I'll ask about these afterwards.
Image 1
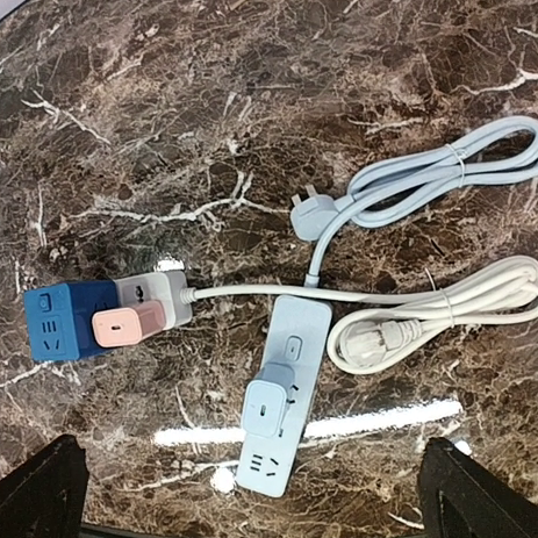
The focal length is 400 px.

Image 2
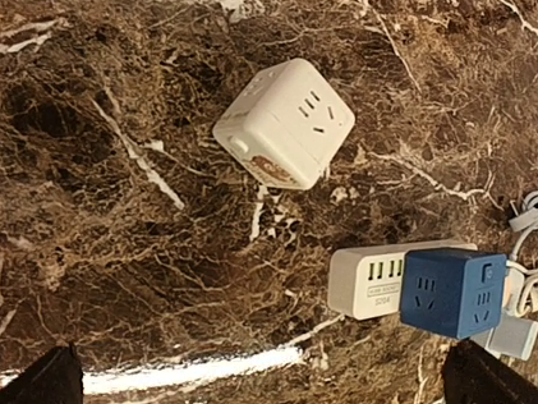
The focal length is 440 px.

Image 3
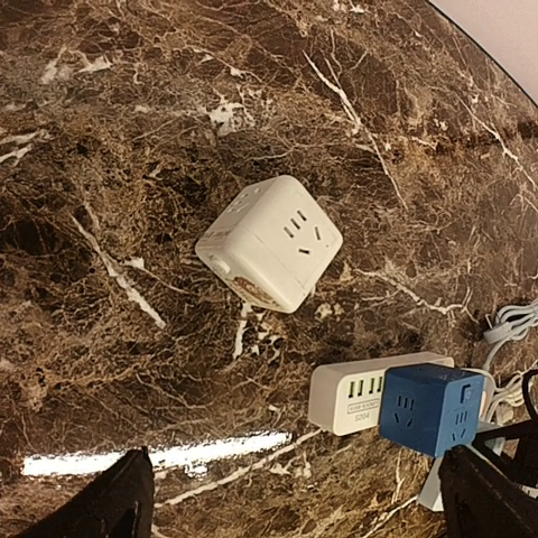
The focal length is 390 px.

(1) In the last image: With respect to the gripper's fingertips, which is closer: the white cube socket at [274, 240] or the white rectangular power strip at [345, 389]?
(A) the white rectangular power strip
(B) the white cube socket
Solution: B
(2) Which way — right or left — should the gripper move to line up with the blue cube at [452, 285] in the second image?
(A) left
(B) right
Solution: B
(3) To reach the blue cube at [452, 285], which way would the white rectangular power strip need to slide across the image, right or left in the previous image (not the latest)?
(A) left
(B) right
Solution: B
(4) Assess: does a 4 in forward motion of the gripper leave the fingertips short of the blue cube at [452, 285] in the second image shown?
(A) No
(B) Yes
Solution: B
